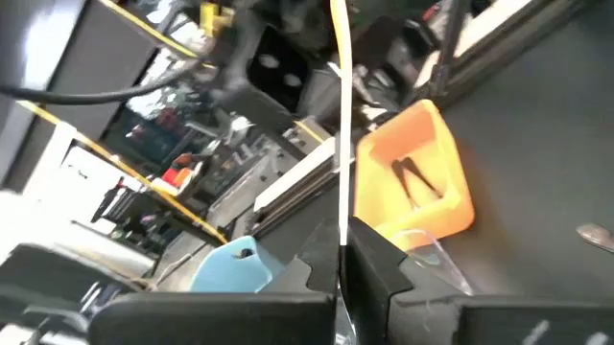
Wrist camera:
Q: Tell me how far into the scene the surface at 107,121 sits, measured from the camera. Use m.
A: around 3.083m
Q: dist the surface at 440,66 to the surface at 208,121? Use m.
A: around 2.946m
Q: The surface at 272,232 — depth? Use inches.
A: around 27.5in
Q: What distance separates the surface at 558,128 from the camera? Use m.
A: around 0.341m
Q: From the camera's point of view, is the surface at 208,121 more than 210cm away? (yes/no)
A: yes
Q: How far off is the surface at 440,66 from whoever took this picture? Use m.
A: around 0.472m
